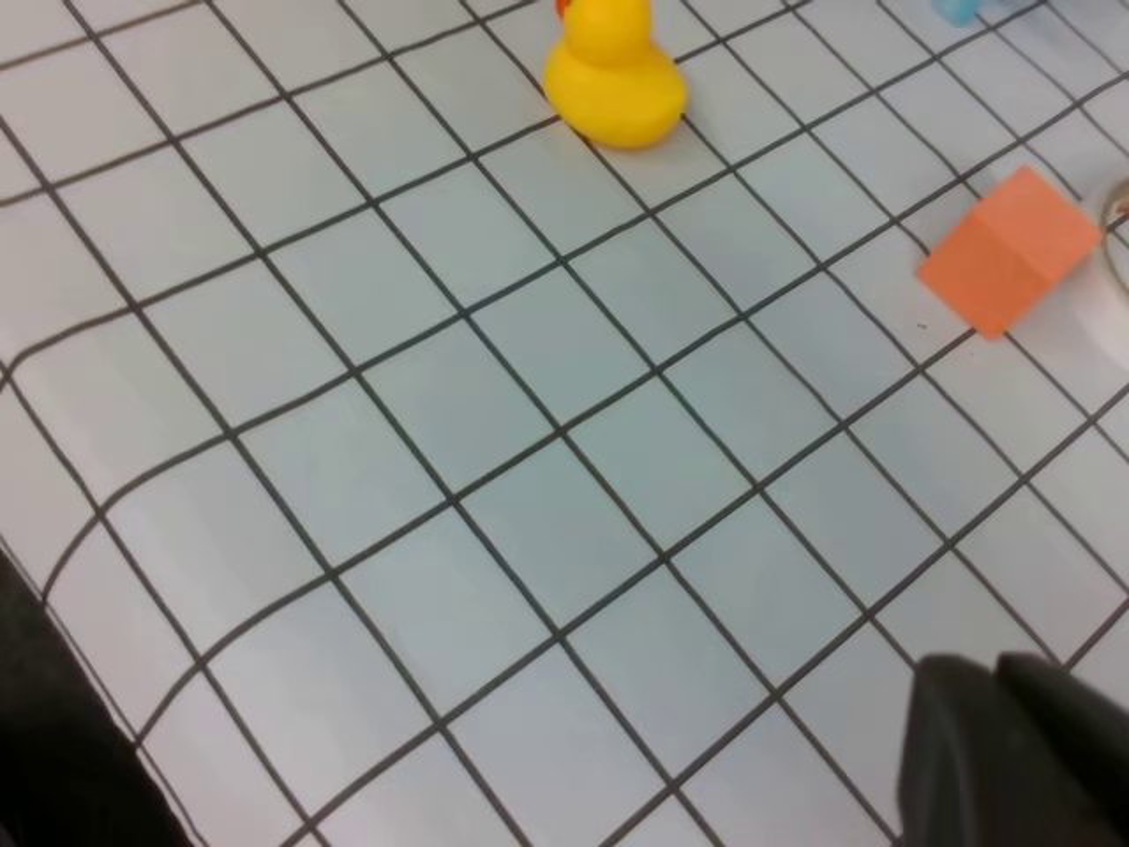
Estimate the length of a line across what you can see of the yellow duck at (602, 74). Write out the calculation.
Actual span ~ 4.6 cm
Opposite edges: (545, 74), (680, 74)
Span in the image = 680 - 545 = 135 px
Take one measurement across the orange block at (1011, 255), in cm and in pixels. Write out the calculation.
Actual span ~ 3.5 cm
Opposite edges: (968, 216), (1049, 290)
Span in the image = sqrt((1049 - 968)**2 + (290 - 216)**2) = 110 px
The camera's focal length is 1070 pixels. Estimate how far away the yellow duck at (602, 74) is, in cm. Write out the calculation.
Depth = focal length * actual span / span in the image = 1070 * 4.6 / 135 = 36.5 cm
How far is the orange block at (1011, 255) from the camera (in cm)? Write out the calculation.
Depth = focal length * actual span / span in the image = 1070 * 3.5 / 110 = 34.0 cm
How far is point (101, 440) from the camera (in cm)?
28.4
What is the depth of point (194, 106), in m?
0.336
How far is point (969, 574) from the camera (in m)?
0.330
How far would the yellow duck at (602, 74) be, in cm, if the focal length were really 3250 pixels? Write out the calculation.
Depth = focal length * actual span / span in the image = 3250 * 4.6 / 135 = 110.7 cm
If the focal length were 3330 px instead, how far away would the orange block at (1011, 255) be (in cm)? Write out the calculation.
Depth = focal length * actual span / span in the image = 3330 * 3.5 / 110 = 106.0 cm
